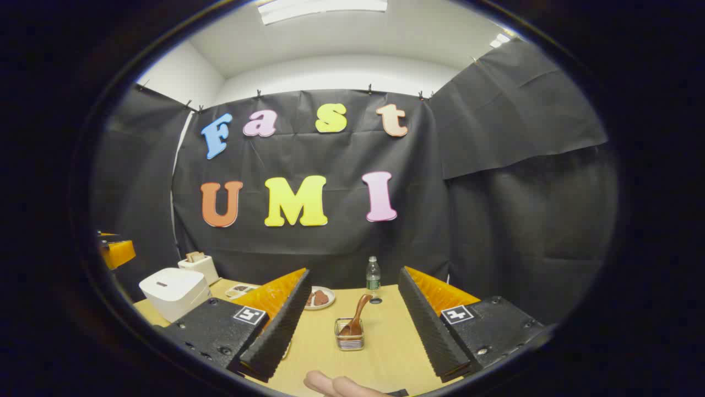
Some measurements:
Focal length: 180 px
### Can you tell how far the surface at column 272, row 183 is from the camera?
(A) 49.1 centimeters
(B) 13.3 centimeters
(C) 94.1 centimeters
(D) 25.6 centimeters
(C)

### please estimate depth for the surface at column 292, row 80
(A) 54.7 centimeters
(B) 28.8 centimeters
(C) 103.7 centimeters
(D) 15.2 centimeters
(C)

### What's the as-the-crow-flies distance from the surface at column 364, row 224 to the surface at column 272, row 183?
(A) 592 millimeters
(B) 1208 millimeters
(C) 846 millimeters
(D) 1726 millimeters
(A)

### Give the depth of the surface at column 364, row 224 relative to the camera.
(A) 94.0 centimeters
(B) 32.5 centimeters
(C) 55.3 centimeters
(A)

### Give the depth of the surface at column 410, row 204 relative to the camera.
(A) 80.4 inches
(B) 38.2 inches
(B)

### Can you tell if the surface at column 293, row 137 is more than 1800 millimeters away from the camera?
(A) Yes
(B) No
(B)

